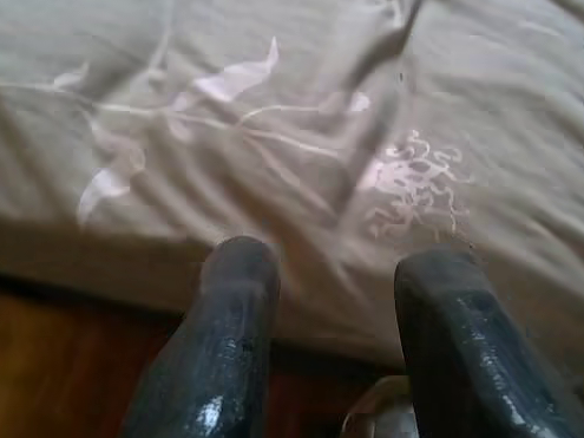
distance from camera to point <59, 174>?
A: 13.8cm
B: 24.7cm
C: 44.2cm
B
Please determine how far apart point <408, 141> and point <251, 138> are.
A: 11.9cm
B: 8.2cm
B
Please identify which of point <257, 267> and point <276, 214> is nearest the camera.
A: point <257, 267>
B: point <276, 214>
A
